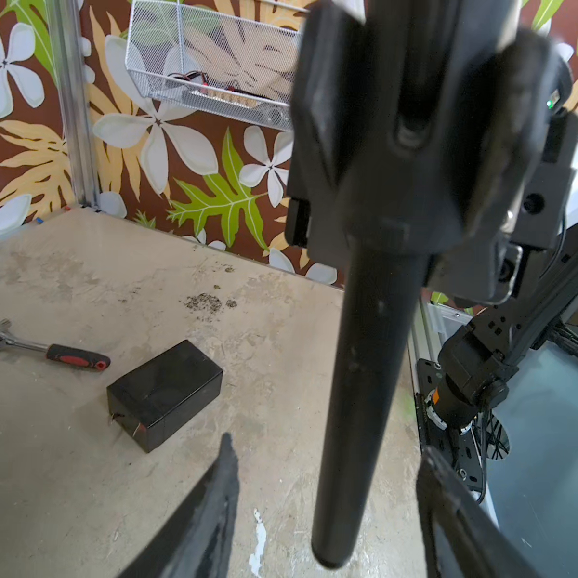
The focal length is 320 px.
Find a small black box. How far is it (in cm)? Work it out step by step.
Location: (167, 390)
Edges: (142, 365), (189, 419)
Apparent size = √((189 - 142)² + (419 - 365)²) = 72 px
Physical size ≈ 7.9 cm
Distance = focal length · physical size / apparent size = 320 · 7.9 / 72 = 35.1 cm
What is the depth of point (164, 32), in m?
0.518
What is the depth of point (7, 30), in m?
0.492
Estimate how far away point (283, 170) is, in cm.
64.5
